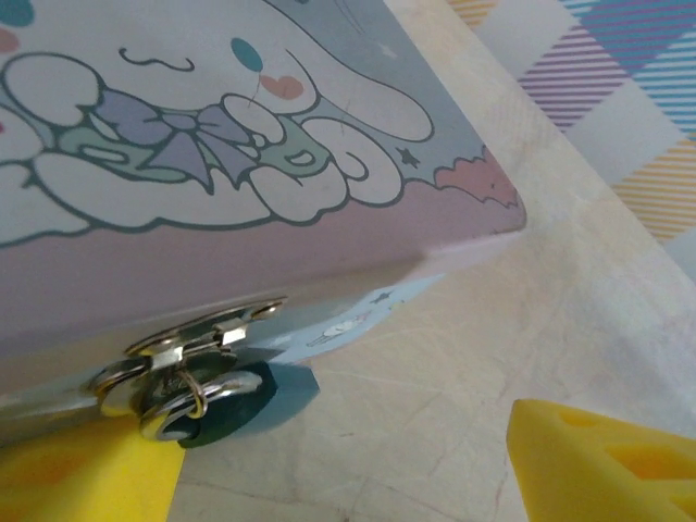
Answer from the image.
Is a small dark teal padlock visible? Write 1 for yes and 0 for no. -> 1
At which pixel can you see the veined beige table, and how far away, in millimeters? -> (468, 360), 182 mm
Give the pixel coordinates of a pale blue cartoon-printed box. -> (219, 163)
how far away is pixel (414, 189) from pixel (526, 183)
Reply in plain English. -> Close to 290 mm.
